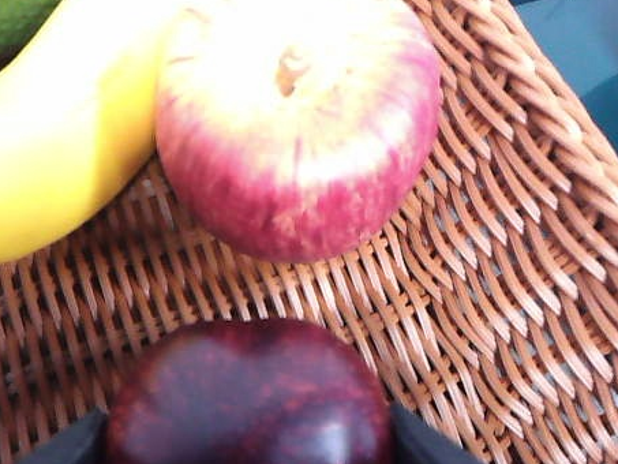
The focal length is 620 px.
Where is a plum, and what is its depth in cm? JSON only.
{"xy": [250, 459], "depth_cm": 10.0}
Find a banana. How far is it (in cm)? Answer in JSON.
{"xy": [7, 152], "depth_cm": 13.3}
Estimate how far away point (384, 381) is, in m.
0.177
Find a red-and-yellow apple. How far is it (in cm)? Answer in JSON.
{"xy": [299, 98], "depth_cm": 13.2}
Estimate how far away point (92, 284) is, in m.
0.182
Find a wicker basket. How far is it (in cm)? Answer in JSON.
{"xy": [510, 290], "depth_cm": 16.2}
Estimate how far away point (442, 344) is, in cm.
18.0
